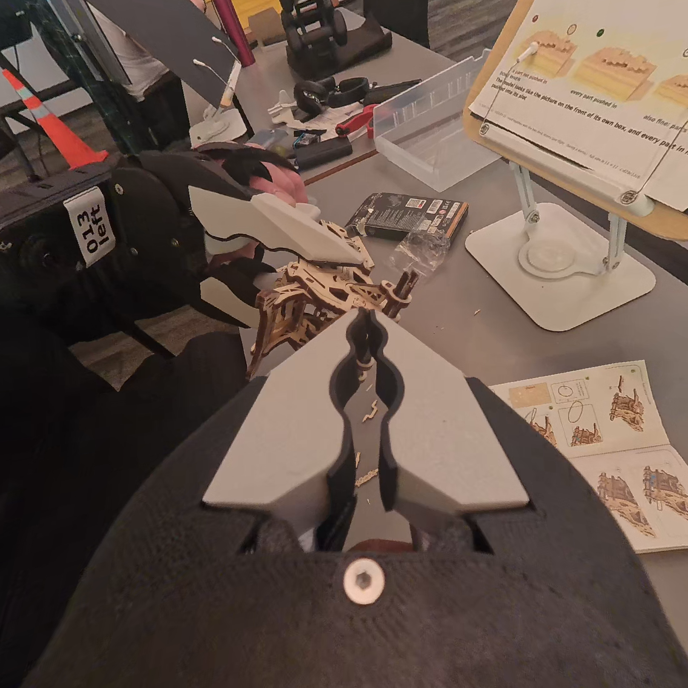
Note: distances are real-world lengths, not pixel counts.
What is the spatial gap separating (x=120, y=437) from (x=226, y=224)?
10.33 inches

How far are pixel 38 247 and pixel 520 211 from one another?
599 mm

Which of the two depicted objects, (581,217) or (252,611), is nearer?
(252,611)

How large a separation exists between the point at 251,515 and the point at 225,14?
1.719 m

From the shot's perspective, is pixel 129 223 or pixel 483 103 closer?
pixel 129 223

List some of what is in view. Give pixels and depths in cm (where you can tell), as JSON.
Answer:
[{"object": "grey table", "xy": [535, 334], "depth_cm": 42.6}, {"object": "black kit box", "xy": [406, 215], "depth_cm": 58.5}, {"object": "open instruction booklet", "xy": [601, 445], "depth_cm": 33.2}, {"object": "sheet", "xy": [590, 119], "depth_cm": 31.8}, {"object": "clear plastic tray", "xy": [428, 126]}, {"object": "model", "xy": [313, 312]}]

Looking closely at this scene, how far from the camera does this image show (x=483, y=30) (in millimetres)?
2621

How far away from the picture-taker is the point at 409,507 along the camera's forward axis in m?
0.072

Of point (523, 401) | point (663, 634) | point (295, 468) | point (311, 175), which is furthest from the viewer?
point (311, 175)

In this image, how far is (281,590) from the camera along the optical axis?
4.9 cm

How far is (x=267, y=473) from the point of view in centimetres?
7.0

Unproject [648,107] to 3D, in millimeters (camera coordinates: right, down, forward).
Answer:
(270, -210, 283)

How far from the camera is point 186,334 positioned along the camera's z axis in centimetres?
165.3

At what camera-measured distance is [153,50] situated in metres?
0.774

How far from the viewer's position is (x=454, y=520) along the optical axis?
6.2 cm

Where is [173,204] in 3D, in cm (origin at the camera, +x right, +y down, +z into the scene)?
(-9.4, -7.8, 20.0)

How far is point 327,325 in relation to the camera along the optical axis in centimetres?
19.2

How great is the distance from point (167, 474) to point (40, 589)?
0.807ft
